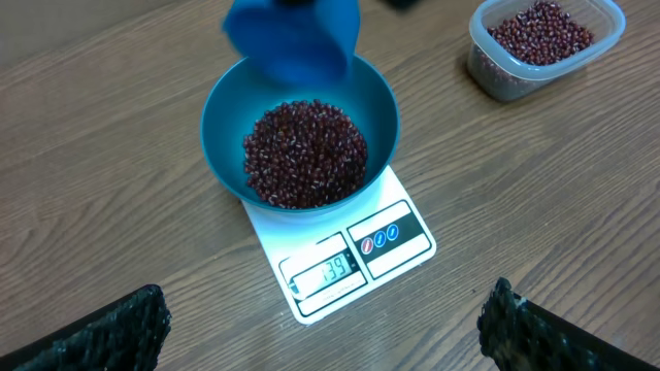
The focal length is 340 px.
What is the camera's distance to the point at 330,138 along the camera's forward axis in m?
0.331

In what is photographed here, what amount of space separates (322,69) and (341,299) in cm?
20.3

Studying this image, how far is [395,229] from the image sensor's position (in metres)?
0.333

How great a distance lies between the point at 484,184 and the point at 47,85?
1.826 feet

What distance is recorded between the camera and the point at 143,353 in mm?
85

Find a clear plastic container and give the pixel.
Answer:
[495,76]

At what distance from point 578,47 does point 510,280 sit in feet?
0.956

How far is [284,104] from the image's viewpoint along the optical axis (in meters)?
0.355

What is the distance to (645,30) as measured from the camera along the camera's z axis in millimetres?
457

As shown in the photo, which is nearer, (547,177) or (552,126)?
(547,177)

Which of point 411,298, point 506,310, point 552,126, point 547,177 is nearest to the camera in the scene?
point 506,310

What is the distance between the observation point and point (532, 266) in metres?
0.336

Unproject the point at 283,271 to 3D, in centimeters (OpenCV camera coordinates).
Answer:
(-4.5, 8.1, 31.7)

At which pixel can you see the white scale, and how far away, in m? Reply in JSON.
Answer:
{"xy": [397, 247], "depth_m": 0.328}

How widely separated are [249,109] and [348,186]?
0.129 meters

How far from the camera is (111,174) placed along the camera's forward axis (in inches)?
14.91

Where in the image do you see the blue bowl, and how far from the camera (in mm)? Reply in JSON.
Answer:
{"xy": [222, 98], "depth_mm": 305}

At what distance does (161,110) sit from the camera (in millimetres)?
413

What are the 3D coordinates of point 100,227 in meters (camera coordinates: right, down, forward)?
(-0.246, 0.044, 0.355)

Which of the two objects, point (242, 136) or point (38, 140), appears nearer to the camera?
point (242, 136)
